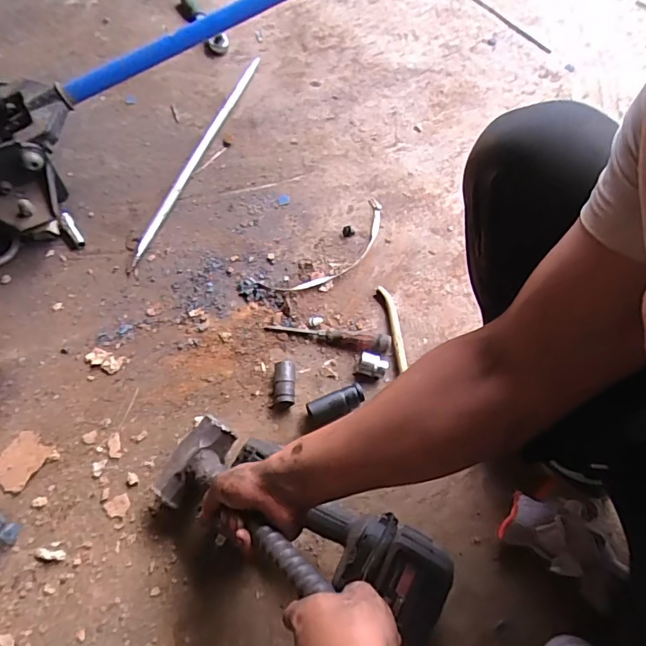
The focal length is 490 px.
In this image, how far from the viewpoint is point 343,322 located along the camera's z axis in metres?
0.749

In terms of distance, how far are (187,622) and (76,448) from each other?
260 mm

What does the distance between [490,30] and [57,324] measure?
106.0cm

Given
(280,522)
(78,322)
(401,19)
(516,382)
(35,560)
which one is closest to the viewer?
(516,382)

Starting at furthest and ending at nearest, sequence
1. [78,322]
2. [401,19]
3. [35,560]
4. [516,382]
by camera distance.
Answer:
[401,19]
[78,322]
[35,560]
[516,382]

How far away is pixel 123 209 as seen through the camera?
2.757 ft

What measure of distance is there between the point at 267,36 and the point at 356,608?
3.535ft

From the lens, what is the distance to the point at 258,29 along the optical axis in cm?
103.0

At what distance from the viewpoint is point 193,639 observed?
55.2 centimetres

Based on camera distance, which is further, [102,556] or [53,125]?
[53,125]

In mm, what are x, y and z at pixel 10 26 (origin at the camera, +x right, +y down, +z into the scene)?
(-676, -641, 1043)

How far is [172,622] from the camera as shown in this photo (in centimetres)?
55.9

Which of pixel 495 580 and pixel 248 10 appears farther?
pixel 248 10

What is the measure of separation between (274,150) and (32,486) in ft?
2.188

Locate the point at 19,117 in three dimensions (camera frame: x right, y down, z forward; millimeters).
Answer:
(-470, -319, 751)

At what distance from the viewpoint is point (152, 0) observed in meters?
1.106

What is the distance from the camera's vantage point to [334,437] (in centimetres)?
44.0

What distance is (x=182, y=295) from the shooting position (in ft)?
2.513

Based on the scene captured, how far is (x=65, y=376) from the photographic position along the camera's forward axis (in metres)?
0.696

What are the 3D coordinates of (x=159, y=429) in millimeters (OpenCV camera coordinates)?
(-222, 145, 663)

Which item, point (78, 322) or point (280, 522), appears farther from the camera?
point (78, 322)

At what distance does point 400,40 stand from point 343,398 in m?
0.817

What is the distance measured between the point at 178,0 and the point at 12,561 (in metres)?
1.139
